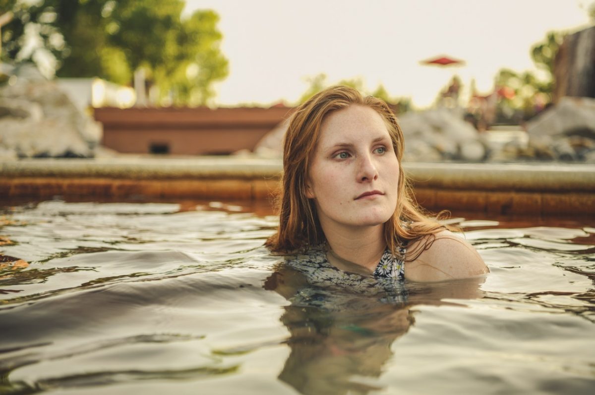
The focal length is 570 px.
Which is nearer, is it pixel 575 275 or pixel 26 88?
pixel 575 275

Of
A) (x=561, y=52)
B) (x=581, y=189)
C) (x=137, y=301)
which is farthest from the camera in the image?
(x=561, y=52)

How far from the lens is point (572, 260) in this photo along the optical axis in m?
3.76

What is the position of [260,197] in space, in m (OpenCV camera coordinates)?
(-0.45, -0.01, 6.79)

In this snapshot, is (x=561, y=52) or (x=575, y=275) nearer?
(x=575, y=275)

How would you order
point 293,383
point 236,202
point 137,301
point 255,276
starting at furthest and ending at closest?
point 236,202
point 255,276
point 137,301
point 293,383

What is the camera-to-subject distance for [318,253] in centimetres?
344

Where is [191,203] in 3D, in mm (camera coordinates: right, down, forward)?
(-1270, 77, 6781)

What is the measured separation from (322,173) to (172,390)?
59.9 inches

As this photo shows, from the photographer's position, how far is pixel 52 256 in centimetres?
393

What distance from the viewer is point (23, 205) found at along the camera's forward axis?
6.52 metres

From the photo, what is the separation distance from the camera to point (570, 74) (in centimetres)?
1758

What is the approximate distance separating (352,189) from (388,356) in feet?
3.35

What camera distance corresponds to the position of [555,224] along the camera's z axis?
5.10 m

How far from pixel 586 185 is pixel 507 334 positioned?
3671mm

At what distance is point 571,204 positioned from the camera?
5.40 m

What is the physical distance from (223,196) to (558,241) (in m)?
3.85

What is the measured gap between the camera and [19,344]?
6.67 ft

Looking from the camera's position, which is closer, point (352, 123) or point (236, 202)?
point (352, 123)

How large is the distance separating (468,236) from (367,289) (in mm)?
2108

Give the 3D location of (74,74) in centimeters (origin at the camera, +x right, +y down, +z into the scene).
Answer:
(-1951, -1081, 4969)

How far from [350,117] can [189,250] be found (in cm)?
183

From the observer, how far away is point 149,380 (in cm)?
174
